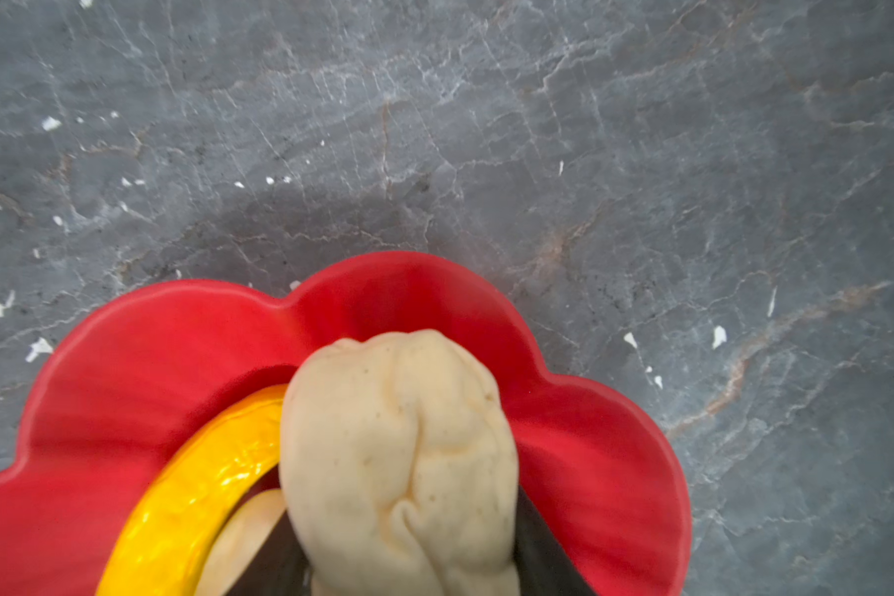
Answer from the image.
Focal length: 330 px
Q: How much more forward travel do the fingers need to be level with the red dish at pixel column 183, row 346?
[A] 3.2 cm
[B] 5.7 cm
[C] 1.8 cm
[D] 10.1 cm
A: [A] 3.2 cm
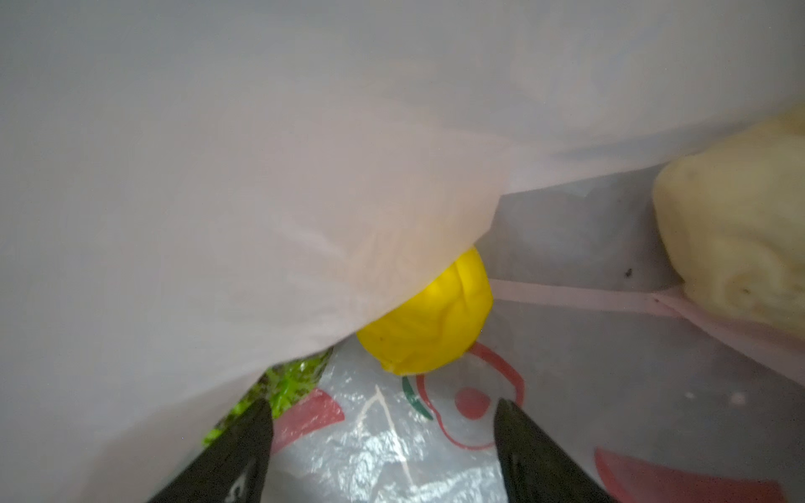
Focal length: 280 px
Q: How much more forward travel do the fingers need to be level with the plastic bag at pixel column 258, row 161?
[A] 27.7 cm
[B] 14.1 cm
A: [B] 14.1 cm
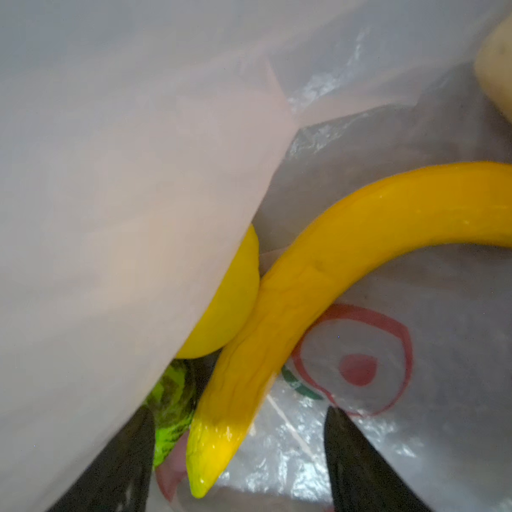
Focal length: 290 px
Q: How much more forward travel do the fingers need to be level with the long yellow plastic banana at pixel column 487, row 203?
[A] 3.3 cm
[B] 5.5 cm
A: [A] 3.3 cm
